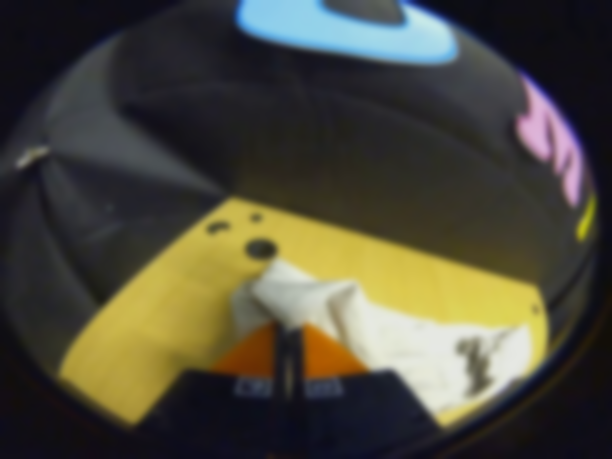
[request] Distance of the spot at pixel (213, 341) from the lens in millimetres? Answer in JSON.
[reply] {"result_mm": 169}
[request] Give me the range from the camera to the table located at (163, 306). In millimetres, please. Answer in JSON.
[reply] {"result_mm": 185}
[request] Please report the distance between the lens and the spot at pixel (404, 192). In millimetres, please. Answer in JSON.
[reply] {"result_mm": 284}
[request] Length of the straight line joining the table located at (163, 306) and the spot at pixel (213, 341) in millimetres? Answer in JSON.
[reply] {"result_mm": 81}
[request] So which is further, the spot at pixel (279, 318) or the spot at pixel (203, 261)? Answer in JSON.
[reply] {"result": "spot at pixel (203, 261)"}
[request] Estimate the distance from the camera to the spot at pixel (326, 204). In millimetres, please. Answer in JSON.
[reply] {"result_mm": 355}
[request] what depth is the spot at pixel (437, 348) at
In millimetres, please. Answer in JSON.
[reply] {"result_mm": 181}
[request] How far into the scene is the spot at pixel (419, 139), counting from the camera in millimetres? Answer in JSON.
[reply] {"result_mm": 209}
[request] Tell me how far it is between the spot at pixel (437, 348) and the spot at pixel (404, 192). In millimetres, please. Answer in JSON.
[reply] {"result_mm": 260}
